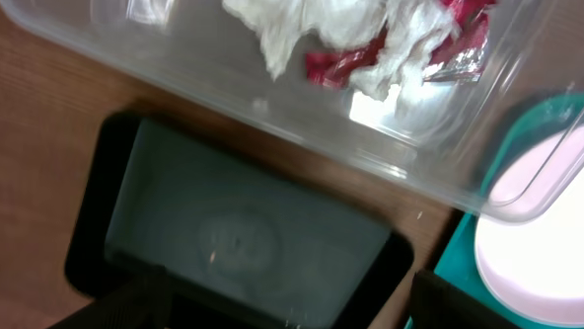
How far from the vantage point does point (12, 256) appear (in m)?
0.33

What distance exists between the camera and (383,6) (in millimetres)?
222

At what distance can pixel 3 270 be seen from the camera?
0.34m

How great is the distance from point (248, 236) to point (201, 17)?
0.634ft

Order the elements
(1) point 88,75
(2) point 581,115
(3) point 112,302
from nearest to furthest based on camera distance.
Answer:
(3) point 112,302
(2) point 581,115
(1) point 88,75

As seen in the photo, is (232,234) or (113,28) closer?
(113,28)

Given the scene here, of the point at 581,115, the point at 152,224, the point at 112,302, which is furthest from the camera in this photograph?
the point at 152,224

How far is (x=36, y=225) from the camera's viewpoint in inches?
12.60

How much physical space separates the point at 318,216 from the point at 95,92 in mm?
225

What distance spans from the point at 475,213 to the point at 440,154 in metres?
0.06

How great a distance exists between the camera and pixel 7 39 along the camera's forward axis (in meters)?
0.27

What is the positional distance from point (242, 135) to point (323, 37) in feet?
0.34

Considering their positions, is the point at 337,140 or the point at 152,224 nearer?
the point at 337,140

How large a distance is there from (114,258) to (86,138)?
123 mm

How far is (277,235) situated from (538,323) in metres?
0.27

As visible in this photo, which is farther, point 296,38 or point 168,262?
point 168,262

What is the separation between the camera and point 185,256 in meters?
0.32

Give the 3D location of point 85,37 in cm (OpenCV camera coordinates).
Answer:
(-17.1, -10.5, 26.5)

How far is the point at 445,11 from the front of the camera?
0.705 feet

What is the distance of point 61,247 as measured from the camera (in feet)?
1.07

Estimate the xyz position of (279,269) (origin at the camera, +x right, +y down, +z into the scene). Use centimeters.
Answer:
(-1.2, 10.2, 31.2)

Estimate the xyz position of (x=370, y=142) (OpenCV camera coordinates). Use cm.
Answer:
(6.6, -1.8, 27.0)

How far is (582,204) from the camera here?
269mm
